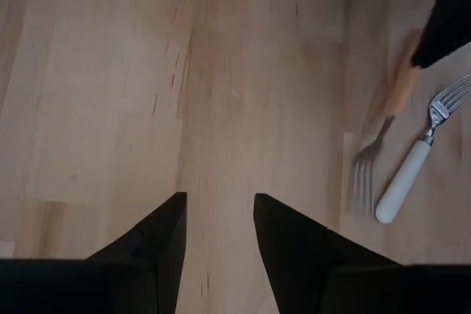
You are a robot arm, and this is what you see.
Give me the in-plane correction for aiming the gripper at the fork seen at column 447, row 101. Adjust 231 mm right and 15 mm up.
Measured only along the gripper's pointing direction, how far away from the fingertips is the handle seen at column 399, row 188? Estimated 120 mm.
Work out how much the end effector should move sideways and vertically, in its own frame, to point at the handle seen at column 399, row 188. Go 160 mm right and 50 mm down.
